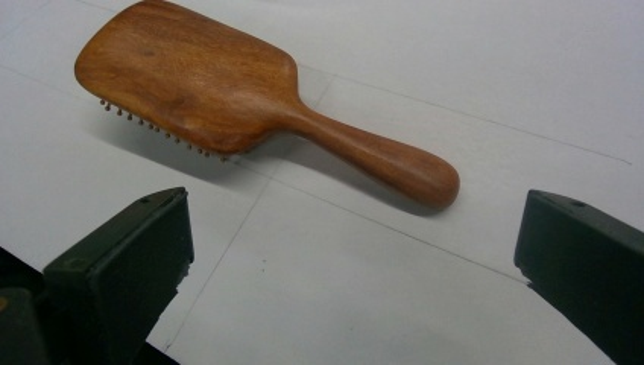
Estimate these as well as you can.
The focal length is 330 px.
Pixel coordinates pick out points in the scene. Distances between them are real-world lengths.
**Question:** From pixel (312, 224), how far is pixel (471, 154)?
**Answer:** approx. 107 mm

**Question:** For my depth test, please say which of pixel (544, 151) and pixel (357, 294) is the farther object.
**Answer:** pixel (544, 151)

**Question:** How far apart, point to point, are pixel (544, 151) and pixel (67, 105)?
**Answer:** approx. 338 mm

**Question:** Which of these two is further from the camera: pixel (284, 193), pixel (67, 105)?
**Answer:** pixel (67, 105)

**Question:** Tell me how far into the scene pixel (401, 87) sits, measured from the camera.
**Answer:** approx. 231 mm

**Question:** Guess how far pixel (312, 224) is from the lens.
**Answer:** approx. 191 mm

